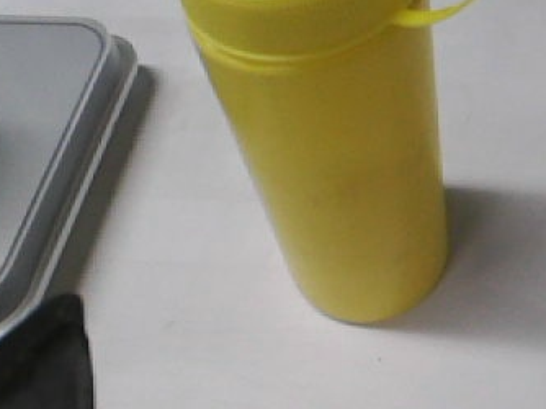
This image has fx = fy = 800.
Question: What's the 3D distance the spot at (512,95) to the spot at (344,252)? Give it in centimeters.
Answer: 13.5

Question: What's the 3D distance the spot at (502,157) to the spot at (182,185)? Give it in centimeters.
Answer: 13.7

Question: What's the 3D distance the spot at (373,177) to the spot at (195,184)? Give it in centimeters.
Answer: 14.4

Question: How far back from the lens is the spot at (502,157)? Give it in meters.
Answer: 0.327

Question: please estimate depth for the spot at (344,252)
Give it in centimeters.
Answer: 25.5

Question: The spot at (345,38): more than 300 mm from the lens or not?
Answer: nope

